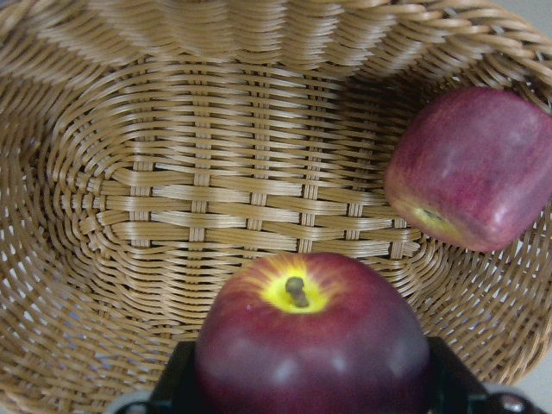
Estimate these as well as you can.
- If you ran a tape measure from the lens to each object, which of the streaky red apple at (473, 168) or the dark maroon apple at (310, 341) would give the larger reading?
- the streaky red apple
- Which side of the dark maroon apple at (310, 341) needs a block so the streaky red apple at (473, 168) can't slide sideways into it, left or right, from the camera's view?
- right
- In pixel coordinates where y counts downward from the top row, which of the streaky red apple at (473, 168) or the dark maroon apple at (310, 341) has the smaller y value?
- the streaky red apple
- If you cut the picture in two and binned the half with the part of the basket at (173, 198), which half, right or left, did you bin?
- left
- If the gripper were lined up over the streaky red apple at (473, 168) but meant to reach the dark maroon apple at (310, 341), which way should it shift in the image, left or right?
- left
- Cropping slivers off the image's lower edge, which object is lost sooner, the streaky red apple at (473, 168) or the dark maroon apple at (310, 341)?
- the dark maroon apple
